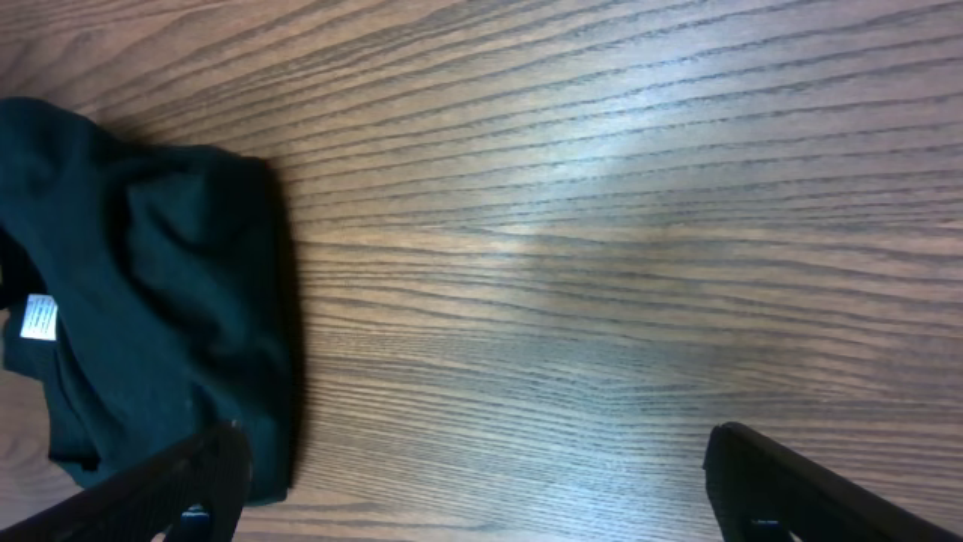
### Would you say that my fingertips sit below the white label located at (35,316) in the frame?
yes

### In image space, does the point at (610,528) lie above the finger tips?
no

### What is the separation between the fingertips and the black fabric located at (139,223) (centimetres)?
22.9 cm

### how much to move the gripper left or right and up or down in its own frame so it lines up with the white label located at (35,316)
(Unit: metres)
0.256 m left, then 0.070 m down

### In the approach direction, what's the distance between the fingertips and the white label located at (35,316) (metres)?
0.169 m

